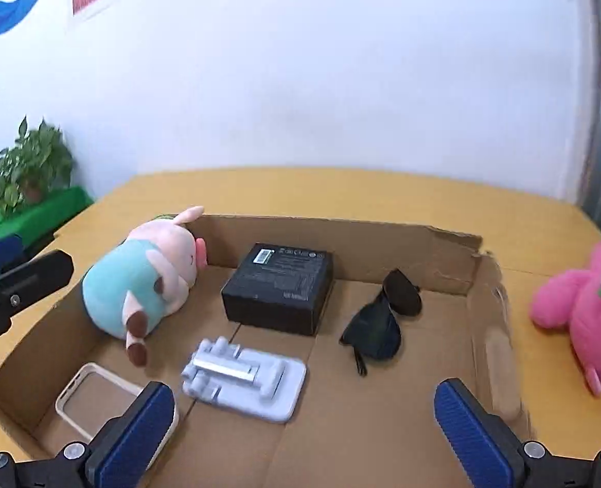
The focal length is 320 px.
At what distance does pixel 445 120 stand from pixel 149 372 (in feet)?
2.518

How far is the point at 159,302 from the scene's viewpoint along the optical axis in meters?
0.310

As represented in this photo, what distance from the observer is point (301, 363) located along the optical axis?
272mm

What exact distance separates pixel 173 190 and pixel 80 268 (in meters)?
0.348

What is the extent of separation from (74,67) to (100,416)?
1.160 metres

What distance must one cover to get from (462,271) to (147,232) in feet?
1.218

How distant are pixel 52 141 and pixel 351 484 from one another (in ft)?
4.380

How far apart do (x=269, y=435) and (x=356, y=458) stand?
0.239ft

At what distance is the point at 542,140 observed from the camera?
59.9cm

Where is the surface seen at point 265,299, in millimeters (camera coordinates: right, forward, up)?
(-35, 305, -54)

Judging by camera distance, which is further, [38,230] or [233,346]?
[38,230]

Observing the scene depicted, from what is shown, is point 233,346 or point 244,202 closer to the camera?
point 233,346

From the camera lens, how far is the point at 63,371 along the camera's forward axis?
260mm

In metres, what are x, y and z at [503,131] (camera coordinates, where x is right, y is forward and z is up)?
(0.491, 0.628, 0.296)

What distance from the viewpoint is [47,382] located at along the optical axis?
0.236m

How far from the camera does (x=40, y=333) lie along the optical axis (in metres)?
0.238

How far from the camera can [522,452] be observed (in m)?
0.053

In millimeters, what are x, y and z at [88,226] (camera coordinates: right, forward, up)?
(-513, 645, 61)

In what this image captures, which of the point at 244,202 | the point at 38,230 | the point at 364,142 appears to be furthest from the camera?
the point at 38,230

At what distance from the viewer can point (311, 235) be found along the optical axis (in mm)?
380

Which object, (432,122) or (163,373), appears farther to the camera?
(432,122)

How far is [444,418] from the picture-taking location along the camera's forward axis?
0.091 metres

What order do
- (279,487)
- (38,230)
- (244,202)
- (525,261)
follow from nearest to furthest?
(279,487), (525,261), (244,202), (38,230)
